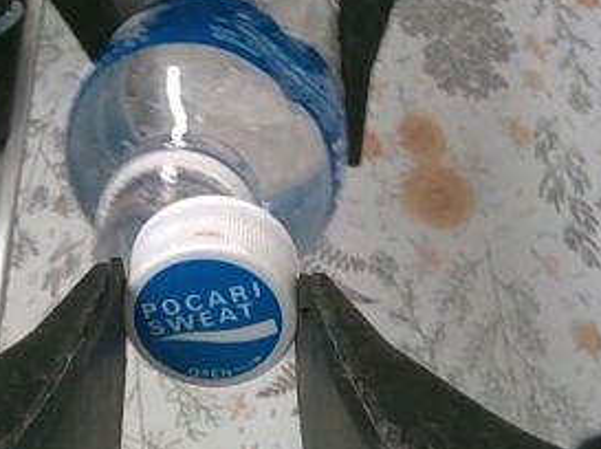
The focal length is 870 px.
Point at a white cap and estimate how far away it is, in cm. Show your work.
Pixel: (212, 276)
Edge pixels: (129, 286), (296, 294)
Apparent span = √((296 - 129)² + (294 - 286)²) = 167 px
Physical span ≈ 2.7 cm
Depth = focal length × physical span / apparent span = 870 × 2.7 / 167 = 14.1 cm
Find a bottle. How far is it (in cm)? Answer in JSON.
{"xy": [208, 133], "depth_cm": 17.3}
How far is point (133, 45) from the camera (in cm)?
18.7
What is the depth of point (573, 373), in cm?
49.5
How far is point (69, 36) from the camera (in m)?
0.562
